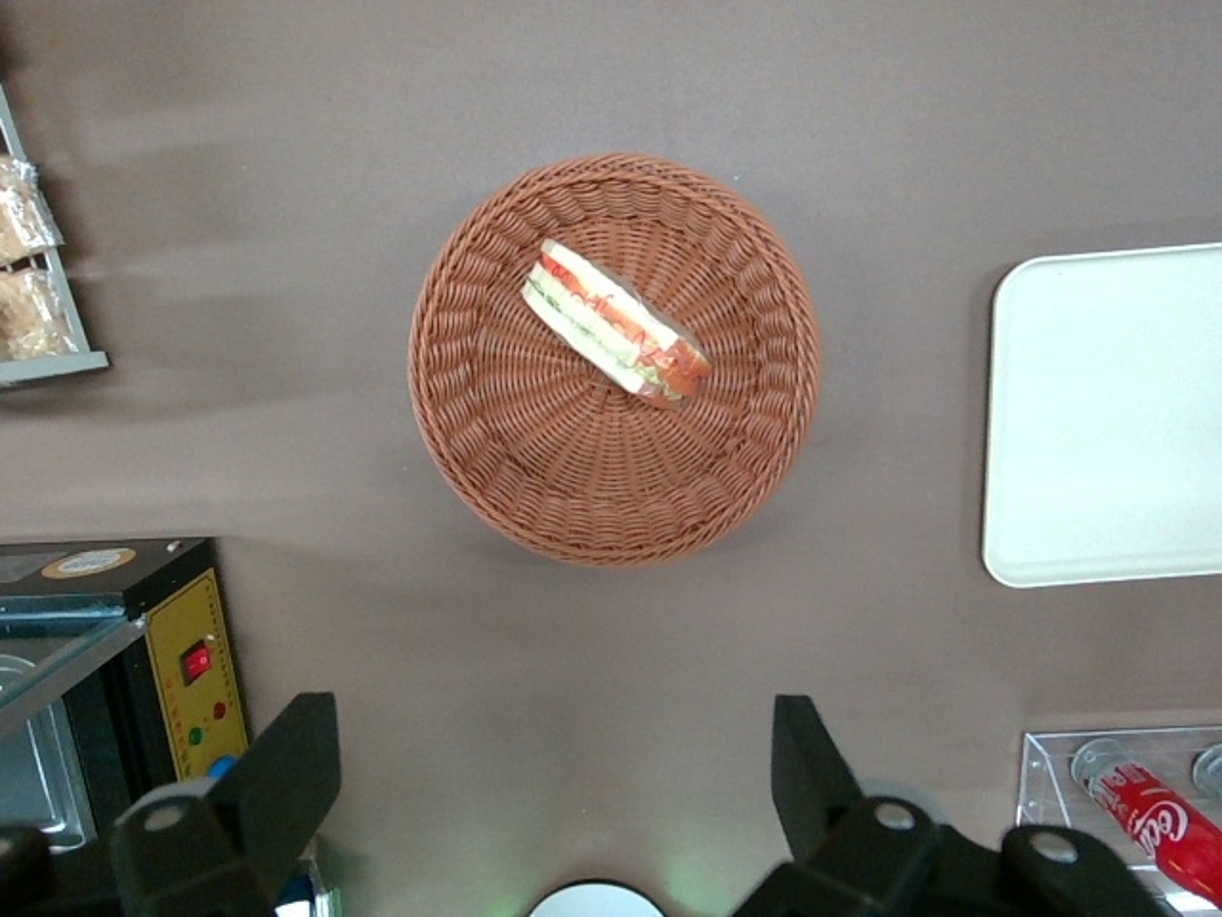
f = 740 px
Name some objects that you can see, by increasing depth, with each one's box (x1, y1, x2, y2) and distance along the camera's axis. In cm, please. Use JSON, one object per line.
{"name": "wrapped sandwich", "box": [521, 239, 710, 409], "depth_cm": 48.2}
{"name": "gray rack", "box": [0, 84, 109, 390], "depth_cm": 53.2}
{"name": "wrapped bread", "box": [0, 269, 78, 359], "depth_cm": 55.2}
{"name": "red cola bottle", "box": [1071, 739, 1222, 907], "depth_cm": 55.9}
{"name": "wicker basket", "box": [409, 155, 819, 565], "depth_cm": 59.0}
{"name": "white tray", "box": [983, 245, 1222, 586], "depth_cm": 59.1}
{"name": "clear plastic tray", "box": [1016, 726, 1222, 915], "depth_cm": 67.2}

